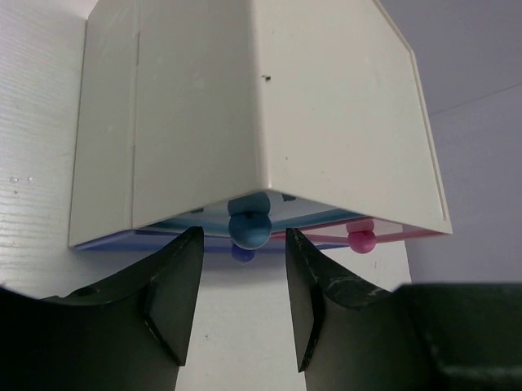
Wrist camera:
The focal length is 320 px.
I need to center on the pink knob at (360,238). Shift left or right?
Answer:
Right!
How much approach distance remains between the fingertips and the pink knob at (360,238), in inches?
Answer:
Around 1.4 inches to go.
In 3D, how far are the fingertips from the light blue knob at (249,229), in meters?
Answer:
0.016 meters from the fingertips.
